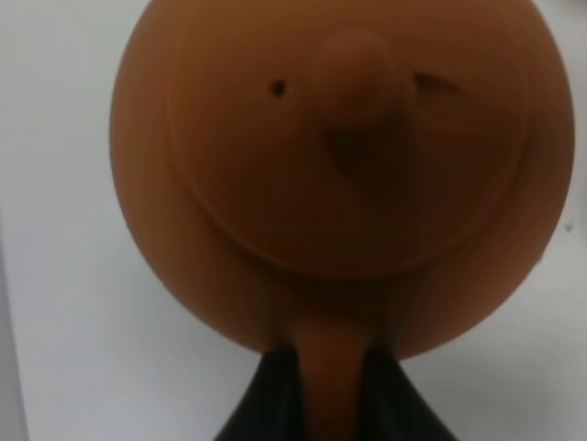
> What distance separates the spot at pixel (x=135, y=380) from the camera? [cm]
29.9 cm
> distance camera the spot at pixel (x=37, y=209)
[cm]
34.1 cm
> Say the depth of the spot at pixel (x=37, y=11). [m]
0.341 m
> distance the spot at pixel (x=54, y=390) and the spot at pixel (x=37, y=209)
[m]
0.087 m
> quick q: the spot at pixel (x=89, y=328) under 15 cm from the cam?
no
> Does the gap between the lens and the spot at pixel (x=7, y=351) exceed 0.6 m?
no
